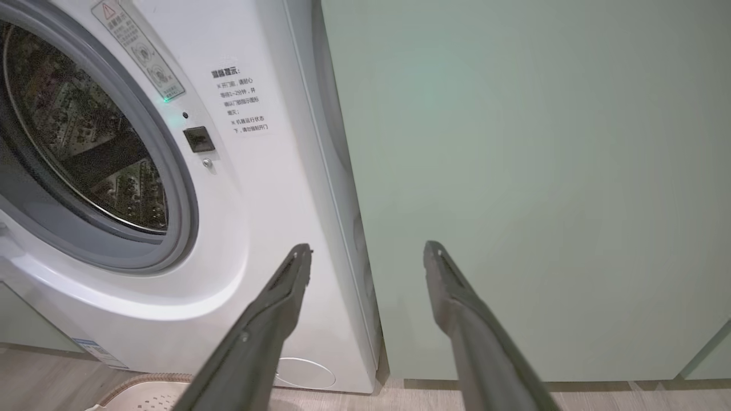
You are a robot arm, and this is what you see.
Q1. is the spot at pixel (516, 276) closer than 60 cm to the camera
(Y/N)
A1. Y

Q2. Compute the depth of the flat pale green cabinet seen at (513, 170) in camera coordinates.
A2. It's about 22.3 cm away.

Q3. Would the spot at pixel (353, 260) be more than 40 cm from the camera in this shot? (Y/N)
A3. N

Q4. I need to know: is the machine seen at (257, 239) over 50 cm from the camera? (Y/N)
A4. N

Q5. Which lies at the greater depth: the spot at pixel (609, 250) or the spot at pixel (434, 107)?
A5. The spot at pixel (609, 250), I'd say.

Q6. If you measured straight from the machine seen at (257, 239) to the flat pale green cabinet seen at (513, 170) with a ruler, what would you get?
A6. That's roughly 24.7 cm.

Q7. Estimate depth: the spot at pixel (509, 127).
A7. 20.4 cm or so.

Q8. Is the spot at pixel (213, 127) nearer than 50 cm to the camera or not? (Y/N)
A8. Y

